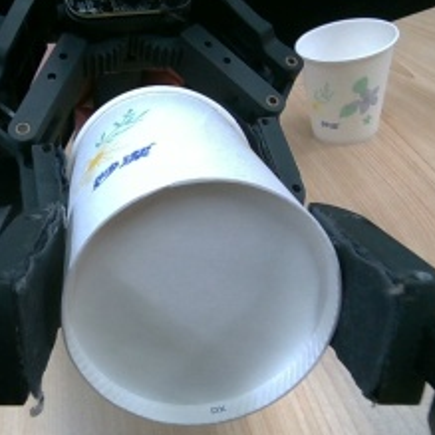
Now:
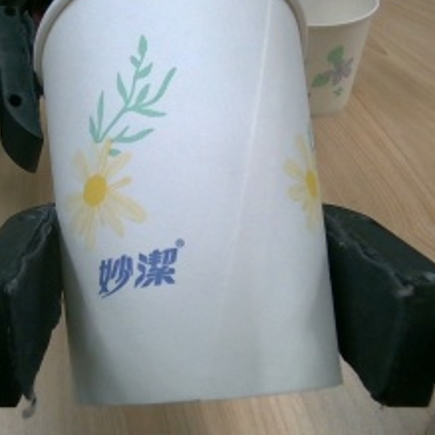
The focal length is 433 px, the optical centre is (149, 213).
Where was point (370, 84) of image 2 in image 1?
[399, 108]
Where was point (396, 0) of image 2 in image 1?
[419, 24]
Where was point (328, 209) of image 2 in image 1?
on the gripper
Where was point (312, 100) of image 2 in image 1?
[342, 129]
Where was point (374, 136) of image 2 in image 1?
[408, 159]
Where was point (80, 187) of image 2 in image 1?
moved
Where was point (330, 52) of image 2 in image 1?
[355, 83]
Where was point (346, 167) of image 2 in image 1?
[382, 193]
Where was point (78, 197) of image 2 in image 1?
moved
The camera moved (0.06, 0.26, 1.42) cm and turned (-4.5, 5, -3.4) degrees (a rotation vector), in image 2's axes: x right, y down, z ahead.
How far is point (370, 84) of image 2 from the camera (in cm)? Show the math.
In image 1: (399, 108)
Lens distortion: small
Without the rotation = (399, 108) rotated by (4.5, -5, 3.4) degrees = (362, 91)
Disparity in x = 362 - 370 = -8 px, too small to triangulate
Depth by eye ≈ 37.2 cm
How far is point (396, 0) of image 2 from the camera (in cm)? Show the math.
In image 1: (419, 24)
Lens distortion: small
Without the rotation = (419, 24) rotated by (4.5, -5, 3.4) degrees = (389, 8)
Disparity in y = 8 - 0 = 8 px, too small to triangulate
Depth by eye ≈ 47.1 cm
